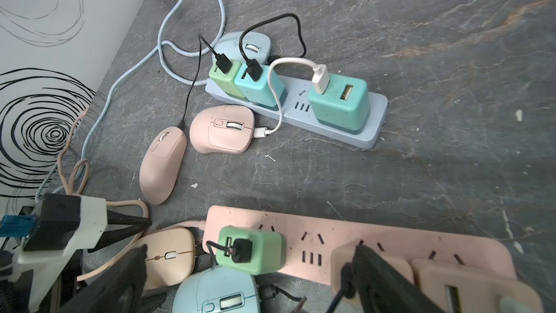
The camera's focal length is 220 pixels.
Q1. How far is the pink power strip at [316, 233] from me, looking through this camera, in inches?
A1. 7

Q2. Sideways adjustment for the pink power strip at [316, 233], in inches? Positive means left.
A2. -2

Q3. Tell me how far into the scene the green charger at [250, 251] sits, measured from the camera. I need it in inches.
A3. 6

